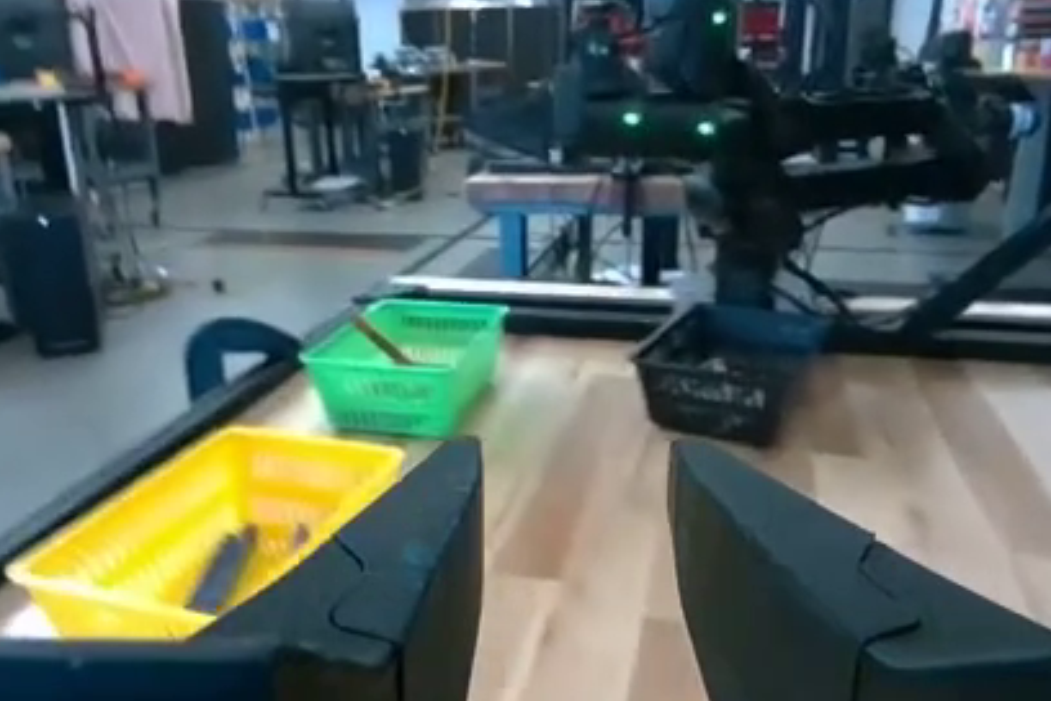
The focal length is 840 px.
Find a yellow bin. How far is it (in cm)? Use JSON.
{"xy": [251, 472], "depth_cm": 46.7}
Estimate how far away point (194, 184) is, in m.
5.918
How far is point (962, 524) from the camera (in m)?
0.462
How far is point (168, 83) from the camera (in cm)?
525.6
